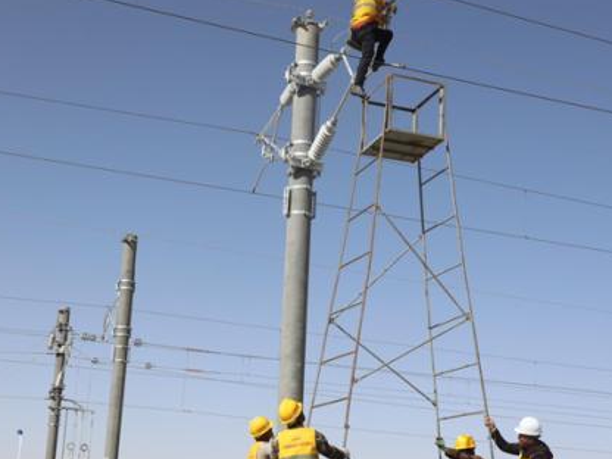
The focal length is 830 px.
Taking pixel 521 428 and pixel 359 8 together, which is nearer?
pixel 521 428

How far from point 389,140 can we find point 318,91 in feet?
6.62

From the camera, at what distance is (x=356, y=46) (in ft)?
40.7

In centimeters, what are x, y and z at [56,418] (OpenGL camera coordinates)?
(-807, -612, -2679)

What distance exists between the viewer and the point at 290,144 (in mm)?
12669

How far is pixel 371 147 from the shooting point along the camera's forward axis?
11787mm

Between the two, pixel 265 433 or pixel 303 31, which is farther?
pixel 303 31

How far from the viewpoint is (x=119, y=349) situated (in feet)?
71.2

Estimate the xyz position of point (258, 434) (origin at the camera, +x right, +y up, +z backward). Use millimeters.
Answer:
(-578, -2481, -9986)

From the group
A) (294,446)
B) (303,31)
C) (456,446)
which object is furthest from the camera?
(303,31)

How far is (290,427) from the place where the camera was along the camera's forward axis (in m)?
9.04

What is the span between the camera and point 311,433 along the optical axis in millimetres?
8590

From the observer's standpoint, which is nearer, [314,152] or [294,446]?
[294,446]

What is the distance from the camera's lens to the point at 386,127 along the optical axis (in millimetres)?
11413

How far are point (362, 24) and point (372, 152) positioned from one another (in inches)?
72.8

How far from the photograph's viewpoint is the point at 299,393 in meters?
11.2

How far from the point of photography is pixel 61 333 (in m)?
28.7

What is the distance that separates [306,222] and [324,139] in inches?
51.2

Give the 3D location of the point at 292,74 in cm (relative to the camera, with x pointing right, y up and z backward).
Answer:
(-22, 244, -1324)

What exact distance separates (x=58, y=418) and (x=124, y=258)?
7.14 m

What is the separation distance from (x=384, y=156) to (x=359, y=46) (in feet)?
5.63

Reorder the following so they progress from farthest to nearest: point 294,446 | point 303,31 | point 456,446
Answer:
point 303,31
point 456,446
point 294,446

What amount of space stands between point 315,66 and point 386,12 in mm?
1481
